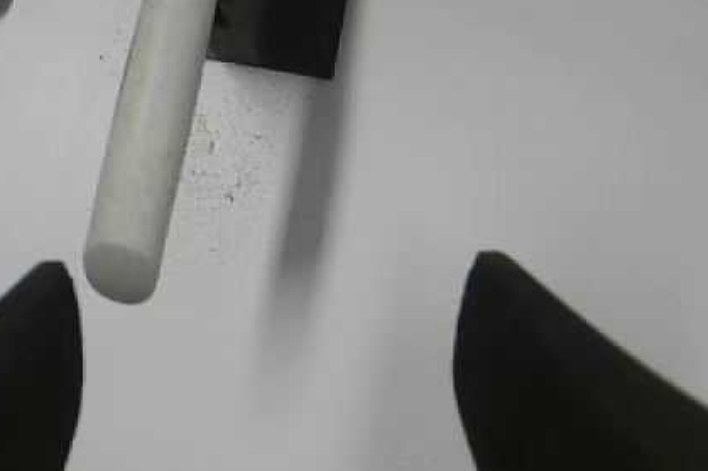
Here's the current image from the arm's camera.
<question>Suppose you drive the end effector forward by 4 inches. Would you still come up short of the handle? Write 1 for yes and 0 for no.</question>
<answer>0</answer>
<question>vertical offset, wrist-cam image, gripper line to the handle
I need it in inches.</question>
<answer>0.1 inches up</answer>
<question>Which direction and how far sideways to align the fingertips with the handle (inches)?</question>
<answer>1.0 inches left</answer>
